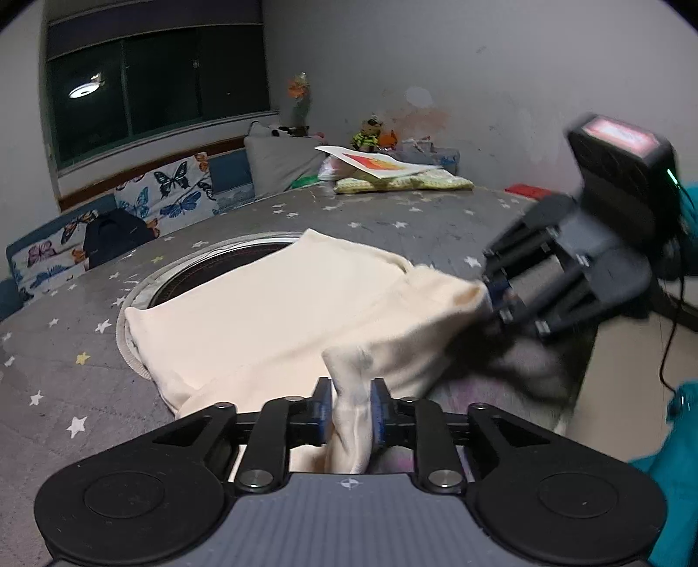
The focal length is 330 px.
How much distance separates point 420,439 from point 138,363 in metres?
0.278

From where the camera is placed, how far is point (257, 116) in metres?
2.540

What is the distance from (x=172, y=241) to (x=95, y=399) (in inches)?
15.56

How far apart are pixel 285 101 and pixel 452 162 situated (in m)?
1.806

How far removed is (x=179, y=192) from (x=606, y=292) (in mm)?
1948

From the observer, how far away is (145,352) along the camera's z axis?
0.822 feet

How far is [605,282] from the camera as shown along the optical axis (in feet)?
0.484

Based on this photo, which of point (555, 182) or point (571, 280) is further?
point (555, 182)

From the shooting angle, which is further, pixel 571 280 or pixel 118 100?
pixel 118 100

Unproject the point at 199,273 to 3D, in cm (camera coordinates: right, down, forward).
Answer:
(-21.1, -4.6, 41.1)

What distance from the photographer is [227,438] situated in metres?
0.080

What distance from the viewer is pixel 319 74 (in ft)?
6.991

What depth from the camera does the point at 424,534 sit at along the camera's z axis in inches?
1.71

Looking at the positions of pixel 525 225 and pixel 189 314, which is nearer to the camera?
pixel 525 225

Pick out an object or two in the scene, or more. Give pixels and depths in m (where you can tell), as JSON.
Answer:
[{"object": "starry grey table", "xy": [65, 384]}, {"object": "cream garment", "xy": [279, 314], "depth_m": 0.298}]

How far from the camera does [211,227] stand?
566 millimetres

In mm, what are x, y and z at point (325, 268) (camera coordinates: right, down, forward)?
(-30, -44, 369)

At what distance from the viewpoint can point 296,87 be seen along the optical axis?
6.673 feet
